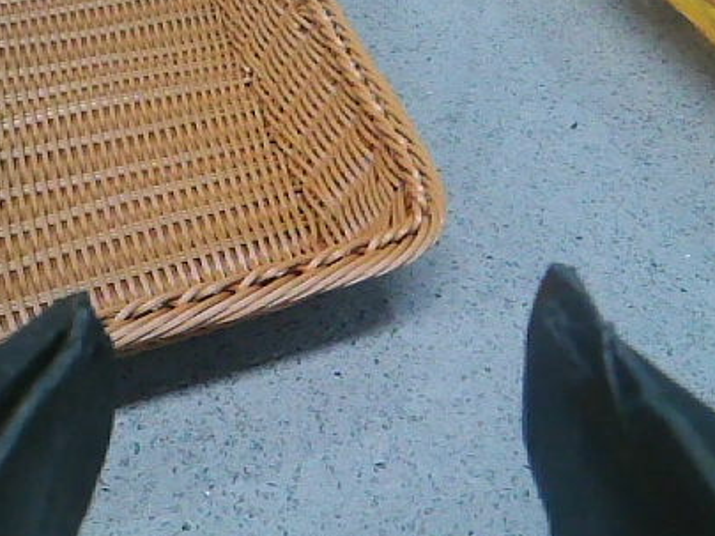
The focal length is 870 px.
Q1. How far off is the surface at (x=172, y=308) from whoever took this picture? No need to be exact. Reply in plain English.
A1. About 29 cm.

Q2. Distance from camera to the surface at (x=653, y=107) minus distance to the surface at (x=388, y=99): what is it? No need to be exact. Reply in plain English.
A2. Close to 11 cm.

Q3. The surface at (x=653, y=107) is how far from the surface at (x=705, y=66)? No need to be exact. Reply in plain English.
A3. About 5 cm, straight-line.

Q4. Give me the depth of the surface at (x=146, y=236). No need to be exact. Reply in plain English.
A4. 37 cm.

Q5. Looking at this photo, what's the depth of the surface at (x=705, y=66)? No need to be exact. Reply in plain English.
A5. I'd estimate 49 cm.

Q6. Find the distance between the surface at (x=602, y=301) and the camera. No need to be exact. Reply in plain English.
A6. The camera is 39 cm from the surface at (x=602, y=301).

